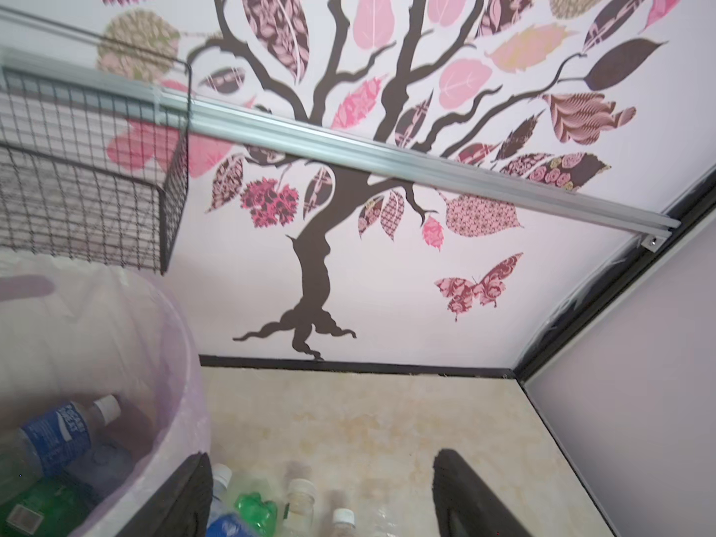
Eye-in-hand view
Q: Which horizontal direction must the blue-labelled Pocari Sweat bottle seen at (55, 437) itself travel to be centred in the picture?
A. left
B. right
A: B
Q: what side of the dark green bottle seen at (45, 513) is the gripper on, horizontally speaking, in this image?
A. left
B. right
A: B
